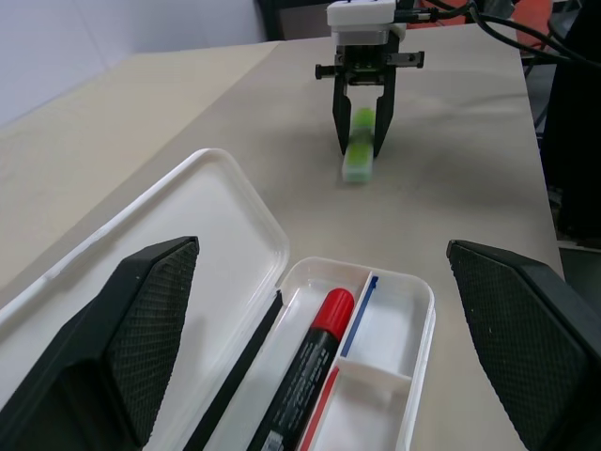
Input: Measure the spot at pixel (2, 232) to the spot at pixel (256, 429), straight line. I need it in cm.
Output: 33.2
Input: Measure the spot at pixel (242, 78) to the spot at pixel (563, 436), straight line. I need it in cm.
Output: 59.5
Input: Measure the spot at pixel (142, 172) to the spot at pixel (535, 348), straight line. I need it in cm.
Output: 40.0
Input: Which lies at the greater depth: the spot at pixel (142, 172) or the spot at pixel (535, 348)?
Output: spot at pixel (142, 172)
Input: What distance is the spot at pixel (256, 429) from the camera at (cm)?
Output: 16.5
Input: What depth does the camera see the spot at pixel (477, 253) at (cm)?
Output: 8.9
Input: Camera distance of the spot at pixel (242, 78) (cm)?
Output: 57.6
